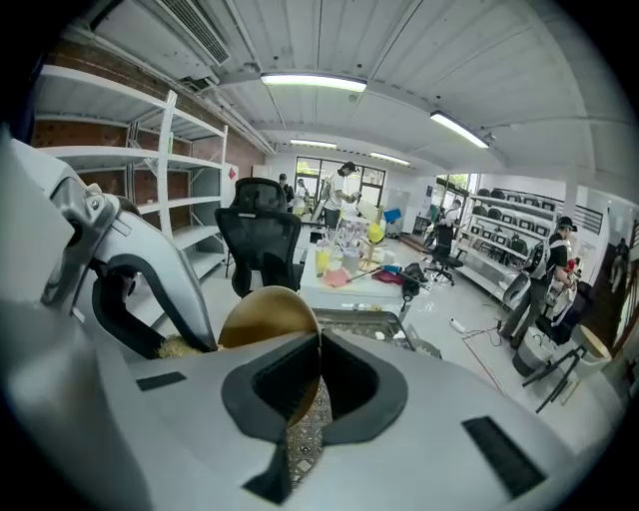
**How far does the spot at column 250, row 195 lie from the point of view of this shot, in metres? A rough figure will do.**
0.69

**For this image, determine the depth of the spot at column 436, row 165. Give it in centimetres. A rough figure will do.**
312

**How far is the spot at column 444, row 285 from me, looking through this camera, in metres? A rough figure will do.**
2.17

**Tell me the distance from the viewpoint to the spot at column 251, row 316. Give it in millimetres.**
140

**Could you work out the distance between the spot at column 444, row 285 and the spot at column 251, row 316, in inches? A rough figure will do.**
120

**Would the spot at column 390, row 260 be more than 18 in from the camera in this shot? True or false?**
True

